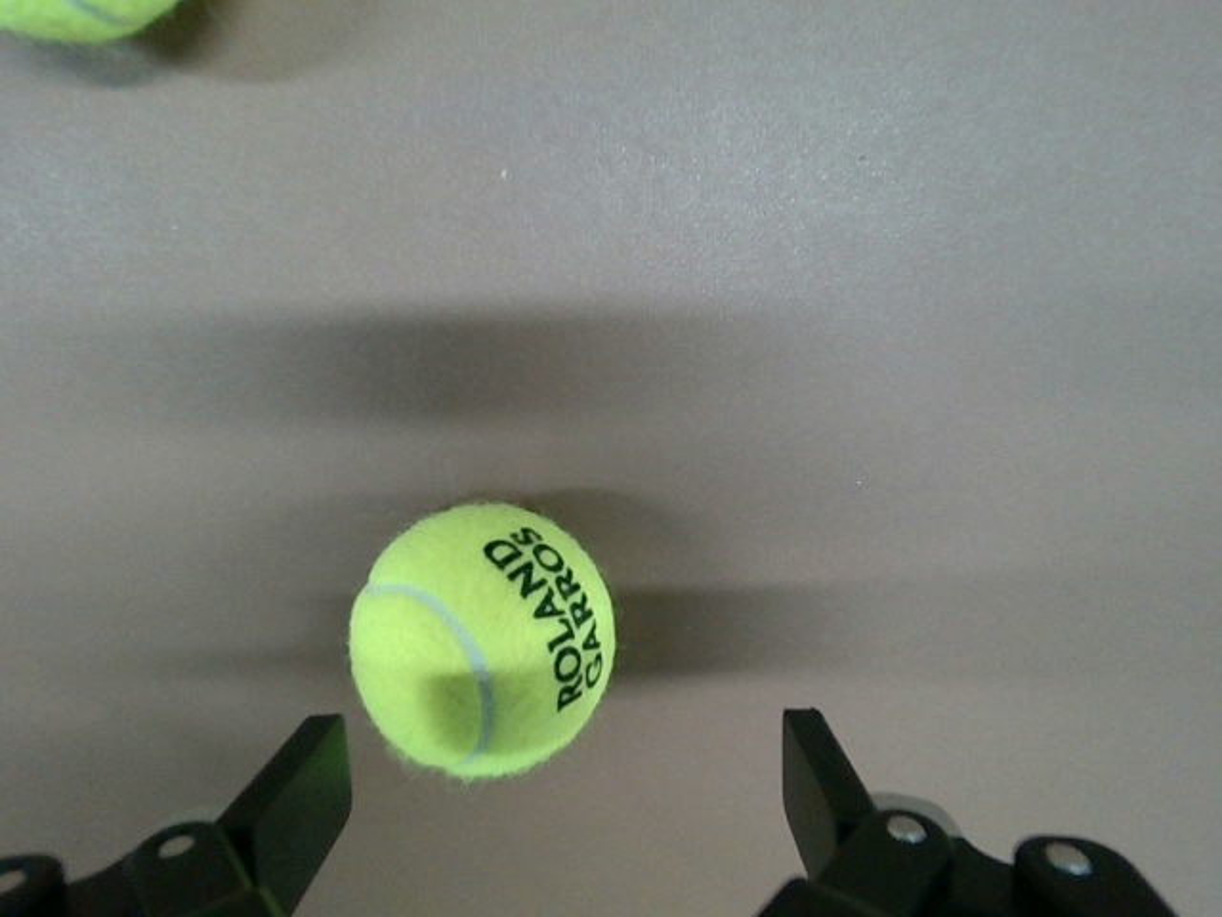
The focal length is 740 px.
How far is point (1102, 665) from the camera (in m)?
0.226
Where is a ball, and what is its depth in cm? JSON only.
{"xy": [482, 631], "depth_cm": 16.4}
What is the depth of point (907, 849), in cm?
10.0
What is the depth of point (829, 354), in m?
0.203
